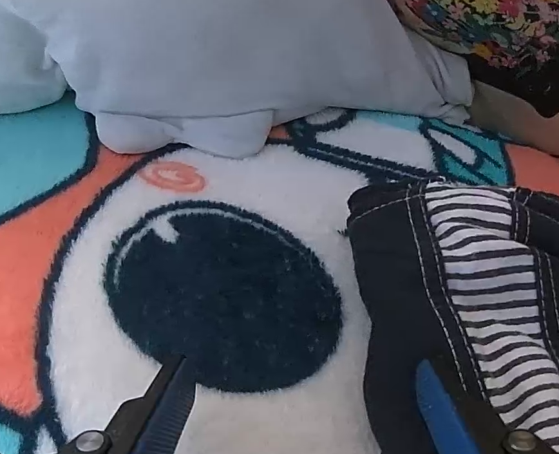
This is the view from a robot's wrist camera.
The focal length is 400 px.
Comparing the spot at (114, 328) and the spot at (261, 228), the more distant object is the spot at (261, 228).
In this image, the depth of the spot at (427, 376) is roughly 102 mm.
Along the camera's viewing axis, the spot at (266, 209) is 198 mm out.
